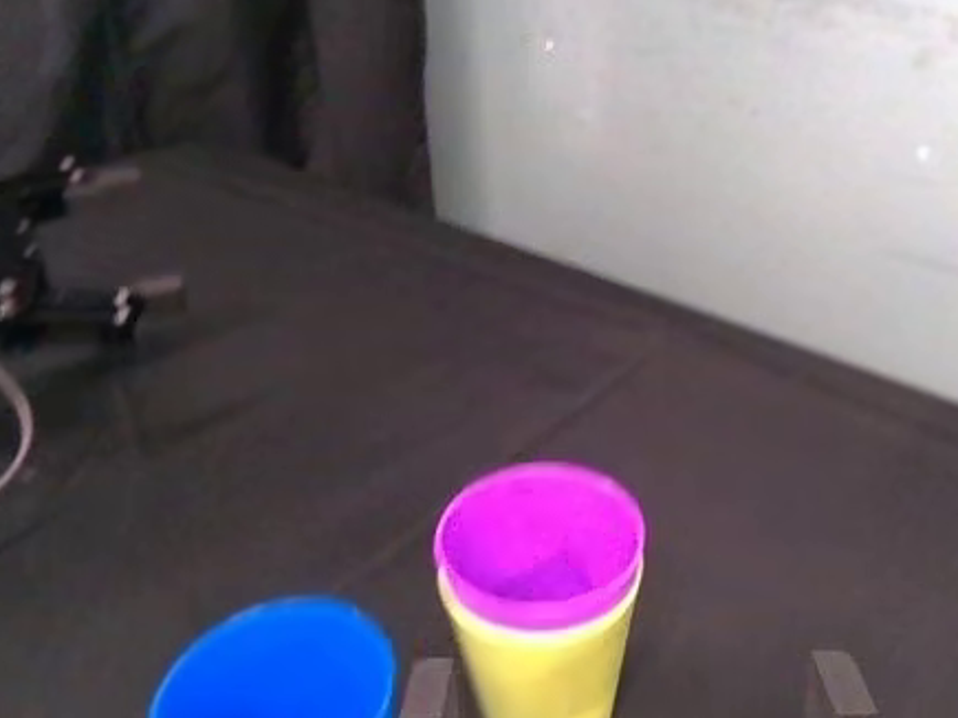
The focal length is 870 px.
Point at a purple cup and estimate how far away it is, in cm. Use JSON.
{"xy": [540, 545], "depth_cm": 30.1}
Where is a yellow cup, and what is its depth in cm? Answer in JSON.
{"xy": [536, 690], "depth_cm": 26.3}
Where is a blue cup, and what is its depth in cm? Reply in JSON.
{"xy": [276, 710], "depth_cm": 27.4}
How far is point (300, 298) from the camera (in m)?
0.586
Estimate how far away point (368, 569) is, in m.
0.383
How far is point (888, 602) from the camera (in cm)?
36.4
